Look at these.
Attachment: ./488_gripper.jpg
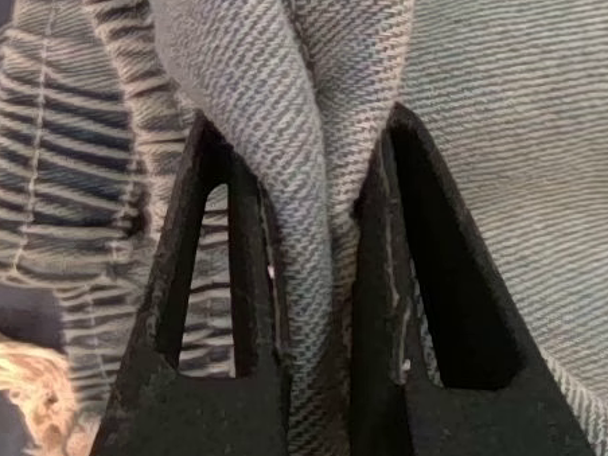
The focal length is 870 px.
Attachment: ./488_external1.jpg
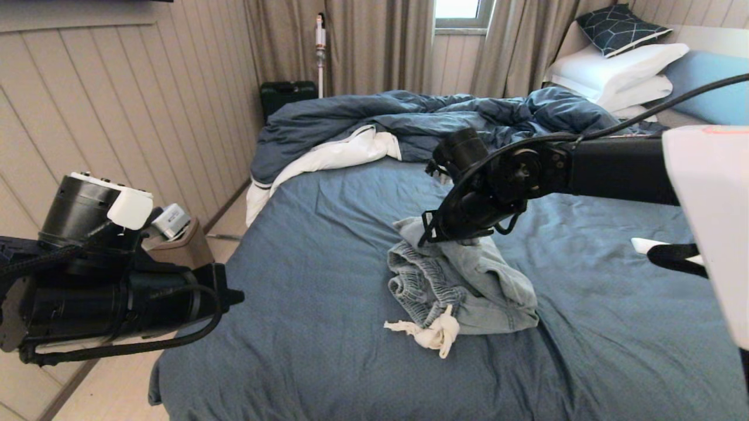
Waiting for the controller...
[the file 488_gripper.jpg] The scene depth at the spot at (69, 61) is 7.6 inches.
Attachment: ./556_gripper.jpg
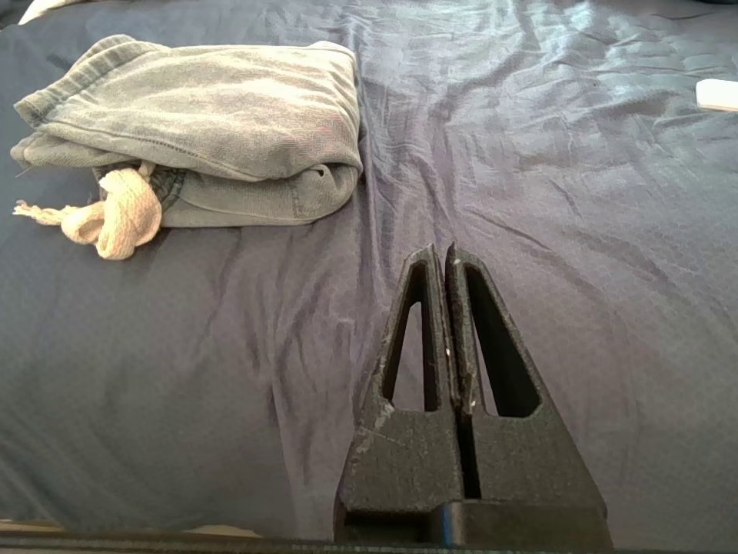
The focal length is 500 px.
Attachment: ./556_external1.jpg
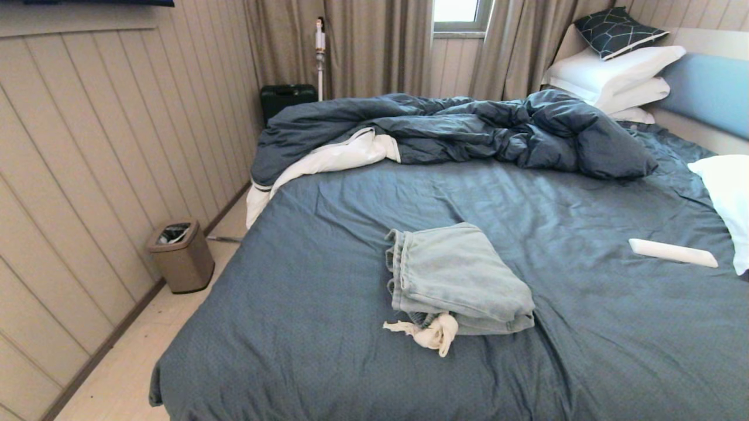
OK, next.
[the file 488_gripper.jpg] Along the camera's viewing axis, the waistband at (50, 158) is 7.9 inches out.
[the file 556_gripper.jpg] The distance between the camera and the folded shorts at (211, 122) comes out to 14.8 inches.
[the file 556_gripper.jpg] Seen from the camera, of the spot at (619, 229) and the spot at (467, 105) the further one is the spot at (467, 105).
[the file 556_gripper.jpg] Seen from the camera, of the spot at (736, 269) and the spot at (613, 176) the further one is the spot at (613, 176).
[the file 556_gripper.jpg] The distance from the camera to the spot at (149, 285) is 15.3 inches.
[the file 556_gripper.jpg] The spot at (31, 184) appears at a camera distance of 18.2 inches.
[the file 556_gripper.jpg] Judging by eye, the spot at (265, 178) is 15.0 inches from the camera.
